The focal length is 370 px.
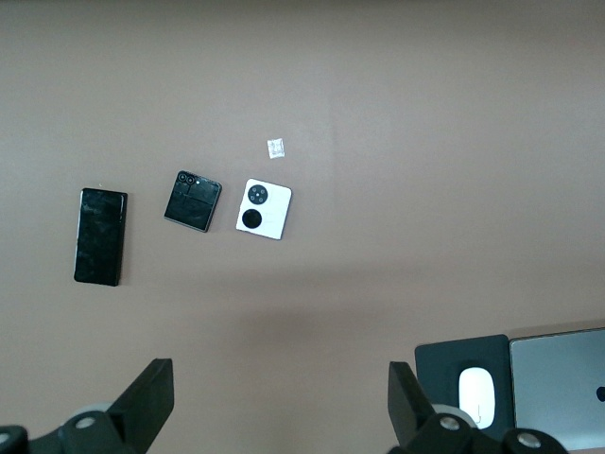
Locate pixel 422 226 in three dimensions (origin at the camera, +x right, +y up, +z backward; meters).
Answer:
(0.193, 0.008, -0.608)

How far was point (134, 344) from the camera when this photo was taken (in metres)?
0.628

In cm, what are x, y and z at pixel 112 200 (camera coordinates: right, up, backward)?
(-31.4, 4.9, -59.5)

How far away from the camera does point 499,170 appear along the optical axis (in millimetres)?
598

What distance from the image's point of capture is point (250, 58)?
0.580 m

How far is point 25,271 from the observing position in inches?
24.26

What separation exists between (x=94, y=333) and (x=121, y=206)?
0.227 metres

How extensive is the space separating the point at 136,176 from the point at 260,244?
0.762 ft

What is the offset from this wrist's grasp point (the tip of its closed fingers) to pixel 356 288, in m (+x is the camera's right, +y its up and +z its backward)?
(0.097, -0.033, -0.454)

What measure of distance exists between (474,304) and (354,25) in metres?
0.498

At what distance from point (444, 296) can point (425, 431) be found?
0.558 meters

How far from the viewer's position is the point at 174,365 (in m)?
0.631

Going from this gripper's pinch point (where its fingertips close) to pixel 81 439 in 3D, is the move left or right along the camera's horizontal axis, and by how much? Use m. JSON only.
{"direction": "left", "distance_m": 0.050}

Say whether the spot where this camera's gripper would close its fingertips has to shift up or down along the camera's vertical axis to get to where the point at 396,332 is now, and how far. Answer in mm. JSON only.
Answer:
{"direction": "down", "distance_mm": 111}

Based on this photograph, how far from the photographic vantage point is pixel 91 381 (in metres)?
0.634

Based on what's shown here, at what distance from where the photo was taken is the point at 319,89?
0.586 meters

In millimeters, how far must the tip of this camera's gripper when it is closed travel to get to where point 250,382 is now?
517

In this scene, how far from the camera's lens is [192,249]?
613 millimetres

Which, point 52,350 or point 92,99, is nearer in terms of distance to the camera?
point 92,99

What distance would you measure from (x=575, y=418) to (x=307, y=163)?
640 mm

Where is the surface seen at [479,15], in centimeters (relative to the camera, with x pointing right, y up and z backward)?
(27.5, 34.0, -57.3)

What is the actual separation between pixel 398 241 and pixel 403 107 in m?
0.218

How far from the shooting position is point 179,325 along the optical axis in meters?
0.625

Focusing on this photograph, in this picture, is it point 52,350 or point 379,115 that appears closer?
point 379,115
